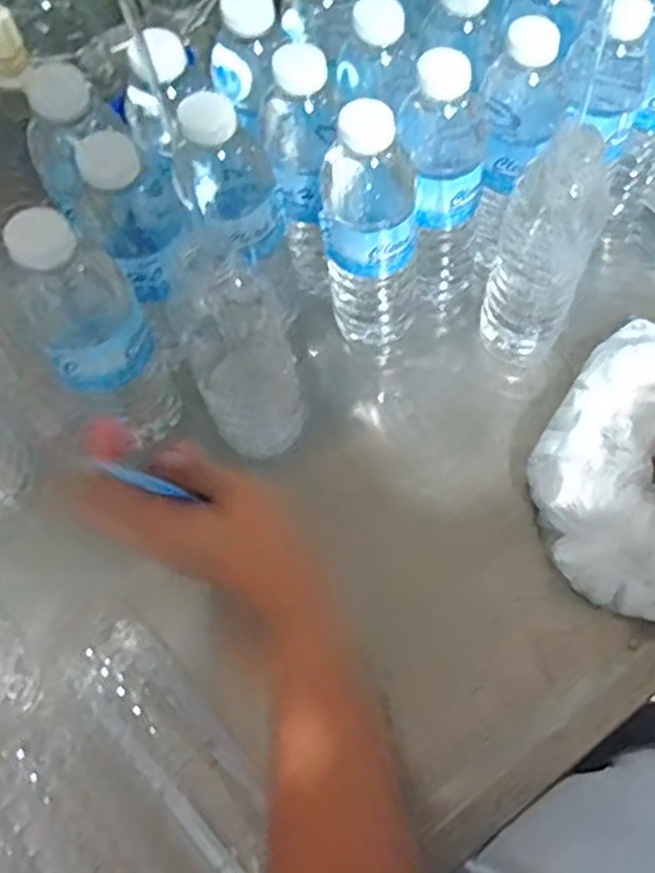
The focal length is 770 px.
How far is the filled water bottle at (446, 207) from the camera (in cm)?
54.4
